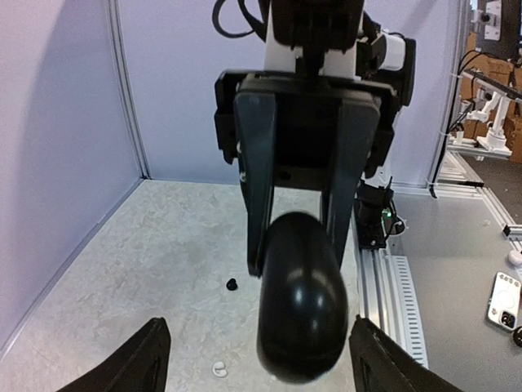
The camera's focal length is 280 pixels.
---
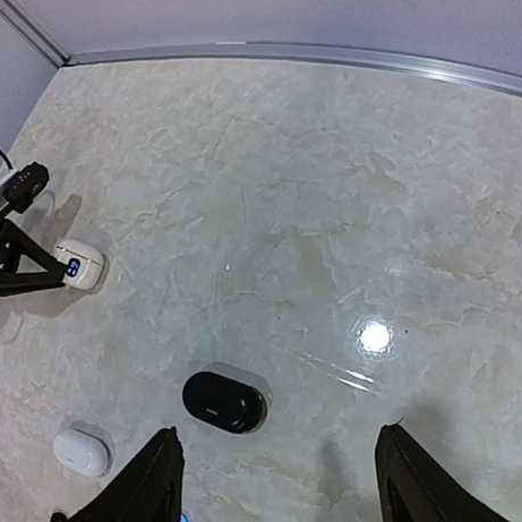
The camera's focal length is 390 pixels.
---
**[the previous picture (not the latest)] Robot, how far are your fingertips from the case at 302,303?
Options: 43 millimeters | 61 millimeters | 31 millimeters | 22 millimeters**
43 millimeters

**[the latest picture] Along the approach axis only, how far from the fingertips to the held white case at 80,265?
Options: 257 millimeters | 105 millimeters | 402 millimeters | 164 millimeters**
257 millimeters

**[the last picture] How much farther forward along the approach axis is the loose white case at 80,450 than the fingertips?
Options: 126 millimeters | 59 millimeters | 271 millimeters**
126 millimeters

